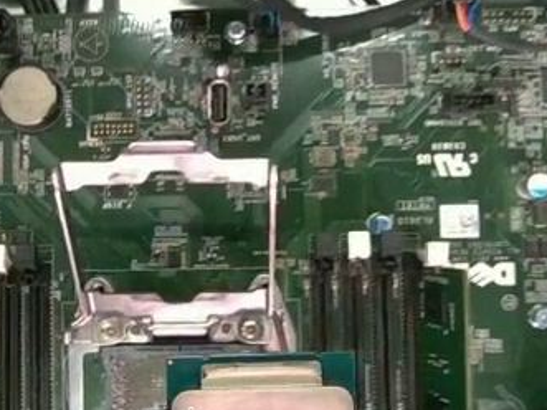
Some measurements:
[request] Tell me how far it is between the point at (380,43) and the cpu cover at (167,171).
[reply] 8.5 cm.
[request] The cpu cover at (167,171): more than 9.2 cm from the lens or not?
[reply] Yes.
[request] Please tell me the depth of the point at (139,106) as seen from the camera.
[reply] 22.2 cm.
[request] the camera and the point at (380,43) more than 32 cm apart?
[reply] No.
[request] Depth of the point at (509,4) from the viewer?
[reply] 23.1 cm.
